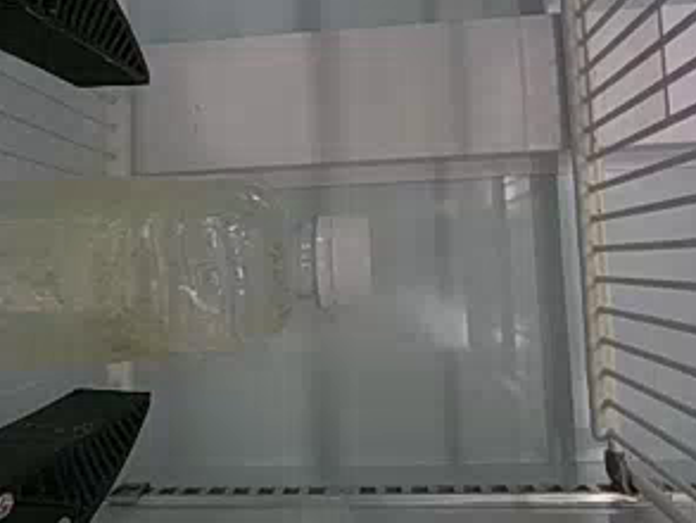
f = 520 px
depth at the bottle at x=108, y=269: 6.0 in.
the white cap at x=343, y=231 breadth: 0.6 in.
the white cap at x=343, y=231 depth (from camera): 6.4 in.
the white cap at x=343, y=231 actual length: 1.1 in.
